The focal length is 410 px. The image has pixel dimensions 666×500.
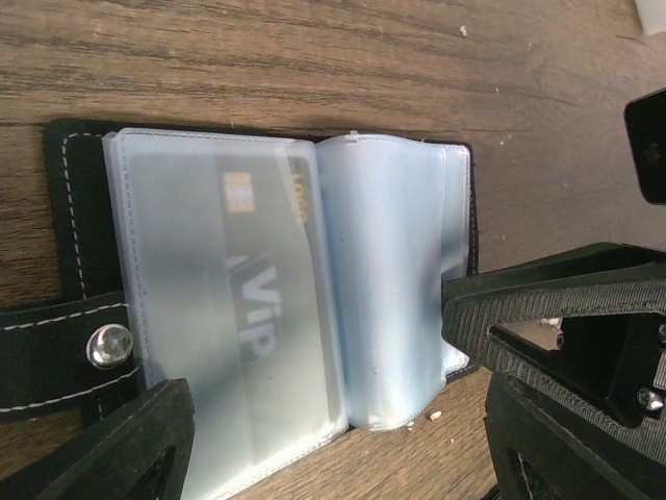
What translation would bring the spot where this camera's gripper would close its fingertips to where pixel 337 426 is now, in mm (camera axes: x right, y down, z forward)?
(0, 24, 43)

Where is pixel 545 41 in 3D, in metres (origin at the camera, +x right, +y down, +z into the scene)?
(0.126, -0.129, 0.244)

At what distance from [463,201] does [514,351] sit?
63 millimetres

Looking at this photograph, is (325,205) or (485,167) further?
(485,167)

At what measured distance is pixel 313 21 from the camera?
144 millimetres

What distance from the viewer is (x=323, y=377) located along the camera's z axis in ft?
0.44

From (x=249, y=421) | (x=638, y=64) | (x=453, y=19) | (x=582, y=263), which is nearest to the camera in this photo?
(x=249, y=421)

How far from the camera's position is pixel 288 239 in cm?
12.4

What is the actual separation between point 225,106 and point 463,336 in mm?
108

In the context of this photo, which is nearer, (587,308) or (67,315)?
(67,315)

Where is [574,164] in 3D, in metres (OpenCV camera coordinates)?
(0.155, -0.058, 0.264)

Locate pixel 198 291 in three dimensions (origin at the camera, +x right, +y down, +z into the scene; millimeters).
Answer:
(-36, 10, 105)

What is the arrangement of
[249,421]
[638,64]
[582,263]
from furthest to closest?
[638,64]
[582,263]
[249,421]

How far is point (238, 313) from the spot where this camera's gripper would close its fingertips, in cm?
3.8

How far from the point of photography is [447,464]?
182mm

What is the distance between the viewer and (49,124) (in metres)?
0.10

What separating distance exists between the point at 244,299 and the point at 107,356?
0.118ft

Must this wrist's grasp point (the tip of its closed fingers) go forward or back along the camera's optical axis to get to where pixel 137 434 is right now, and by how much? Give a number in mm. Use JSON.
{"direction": "back", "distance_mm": 25}

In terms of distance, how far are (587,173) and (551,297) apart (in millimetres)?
191

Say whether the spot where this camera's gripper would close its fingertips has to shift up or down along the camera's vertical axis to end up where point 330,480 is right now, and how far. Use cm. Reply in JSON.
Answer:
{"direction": "down", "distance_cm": 4.6}

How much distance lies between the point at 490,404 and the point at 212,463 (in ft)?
0.24

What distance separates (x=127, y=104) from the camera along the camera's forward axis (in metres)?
0.11

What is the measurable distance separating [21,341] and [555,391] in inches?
5.69

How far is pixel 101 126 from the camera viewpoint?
0.332 ft

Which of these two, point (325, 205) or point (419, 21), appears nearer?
point (325, 205)

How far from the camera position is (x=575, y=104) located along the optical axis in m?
0.27

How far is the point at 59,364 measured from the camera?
0.08 metres
